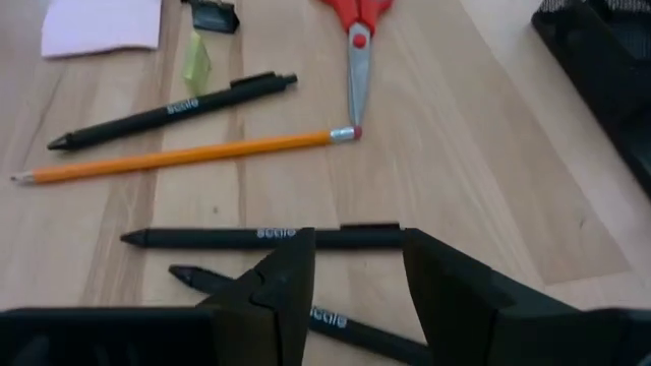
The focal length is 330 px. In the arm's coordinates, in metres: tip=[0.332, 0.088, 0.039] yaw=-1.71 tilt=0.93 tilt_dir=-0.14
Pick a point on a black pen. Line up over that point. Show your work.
Black pen: pixel (249, 87)
Where the gripper would land: (350, 283)
Offset right in the picture ≈ -0.059 m
Offset up in the picture ≈ 0.119 m
Picture right, in the arm's axes = (cos(yaw), sin(yaw)) = (cos(-1.71), sin(-1.71)) = (-0.139, -0.990)
Picture up, in the arm's axes = (-sin(yaw), cos(yaw)) = (0.990, -0.139)
Move = offset right * picture right + offset up * picture up = -0.059 * (-0.139, -0.990) + 0.119 * (0.990, -0.139) = (0.126, 0.042) m
Target = tip + move = (0.332, 0.088) + (0.126, 0.042) = (0.458, 0.130) m
Length of the move = sqrt(0.126^2 + 0.042^2) = 0.133 m
Lined up to begin with (within 0.02 m)? 0.133 >= 0.02, so no
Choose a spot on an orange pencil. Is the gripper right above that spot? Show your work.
Orange pencil: pixel (265, 145)
Where the gripper would land: (350, 283)
Offset right in the picture ≈ -0.045 m
Offset up in the picture ≈ 0.075 m
Picture right, in the arm's axes = (cos(yaw), sin(yaw)) = (cos(-1.71), sin(-1.71)) = (-0.139, -0.990)
Picture up, in the arm's axes = (-sin(yaw), cos(yaw)) = (0.990, -0.139)
Move = offset right * picture right + offset up * picture up = -0.045 * (-0.139, -0.990) + 0.075 * (0.990, -0.139) = (0.081, 0.034) m
Target = tip + move = (0.332, 0.088) + (0.081, 0.034) = (0.413, 0.122) m
Length of the move = sqrt(0.081^2 + 0.034^2) = 0.088 m
Lined up (within 0.02 m)? 0.088 >= 0.02, so no
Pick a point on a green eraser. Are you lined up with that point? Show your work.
Green eraser: pixel (197, 60)
Where the gripper would land: (350, 283)
Offset right in the picture ≈ -0.092 m
Offset up in the picture ≈ 0.133 m
Picture right, in the arm's axes = (cos(yaw), sin(yaw)) = (cos(-1.71), sin(-1.71)) = (-0.139, -0.990)
Picture up, in the arm's axes = (-sin(yaw), cos(yaw)) = (0.990, -0.139)
Move = offset right * picture right + offset up * picture up = -0.092 * (-0.139, -0.990) + 0.133 * (0.990, -0.139) = (0.144, 0.073) m
Target = tip + move = (0.332, 0.088) + (0.144, 0.073) = (0.476, 0.161) m
Length of the move = sqrt(0.144^2 + 0.073^2) = 0.161 m
Lined up (within 0.02 m)? 0.161 >= 0.02, so no
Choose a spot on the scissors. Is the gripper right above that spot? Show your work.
Scissors: pixel (358, 25)
Where the gripper would land: (350, 283)
Offset right in the picture ≈ 0.012 m
Offset up in the picture ≈ 0.193 m
Picture right, in the arm's axes = (cos(yaw), sin(yaw)) = (cos(-1.71), sin(-1.71)) = (-0.139, -0.990)
Picture up, in the arm's axes = (-sin(yaw), cos(yaw)) = (0.990, -0.139)
Move = offset right * picture right + offset up * picture up = 0.012 * (-0.139, -0.990) + 0.193 * (0.990, -0.139) = (0.189, -0.039) m
Target = tip + move = (0.332, 0.088) + (0.189, -0.039) = (0.521, 0.049) m
Length of the move = sqrt(0.189^2 + (-0.039)^2) = 0.193 m
Lined up (within 0.02 m)? 0.193 >= 0.02, so no
